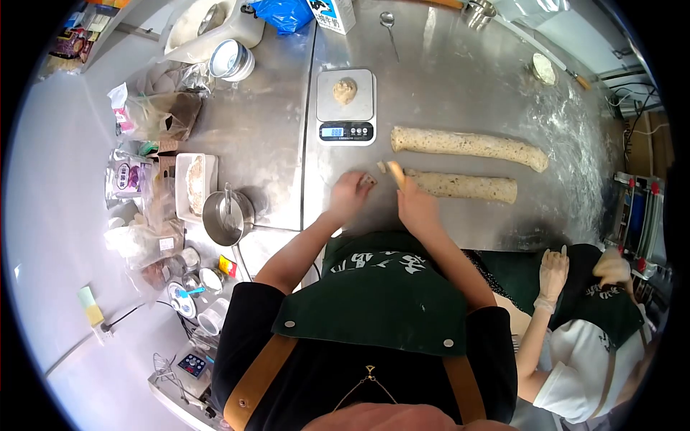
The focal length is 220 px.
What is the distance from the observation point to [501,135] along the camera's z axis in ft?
1.492

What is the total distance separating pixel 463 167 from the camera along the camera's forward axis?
1.699 feet

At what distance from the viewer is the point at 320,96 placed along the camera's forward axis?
1.584ft

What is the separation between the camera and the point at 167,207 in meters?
0.643

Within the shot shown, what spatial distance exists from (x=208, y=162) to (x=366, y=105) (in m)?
0.470

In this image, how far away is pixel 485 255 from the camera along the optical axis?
0.730m

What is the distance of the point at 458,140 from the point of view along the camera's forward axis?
456mm

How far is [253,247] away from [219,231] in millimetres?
120

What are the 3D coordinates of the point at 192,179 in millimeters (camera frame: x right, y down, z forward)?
(-488, -123, 586)

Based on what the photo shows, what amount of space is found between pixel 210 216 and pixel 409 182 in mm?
564

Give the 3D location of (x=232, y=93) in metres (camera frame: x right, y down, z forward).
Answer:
(-0.338, -0.380, 0.535)

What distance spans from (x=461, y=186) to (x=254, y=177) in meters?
0.555

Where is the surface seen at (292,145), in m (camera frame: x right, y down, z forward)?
(-0.133, -0.193, 0.555)

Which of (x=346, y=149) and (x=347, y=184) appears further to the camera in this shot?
(x=346, y=149)

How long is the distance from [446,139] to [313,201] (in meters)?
0.376

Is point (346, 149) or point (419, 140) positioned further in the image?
point (346, 149)

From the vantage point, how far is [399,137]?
1.553 feet

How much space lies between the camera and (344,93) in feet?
1.435

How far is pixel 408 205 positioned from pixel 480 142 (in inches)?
10.56

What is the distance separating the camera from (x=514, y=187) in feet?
1.454
